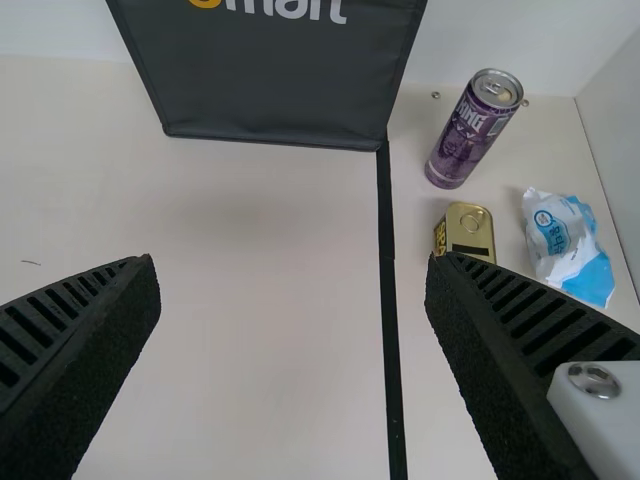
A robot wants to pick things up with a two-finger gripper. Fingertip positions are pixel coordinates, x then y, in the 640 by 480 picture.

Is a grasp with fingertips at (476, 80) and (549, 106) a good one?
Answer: No

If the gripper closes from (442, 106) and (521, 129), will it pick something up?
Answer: Yes

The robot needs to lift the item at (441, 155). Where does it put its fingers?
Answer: [[451, 93], [517, 127]]

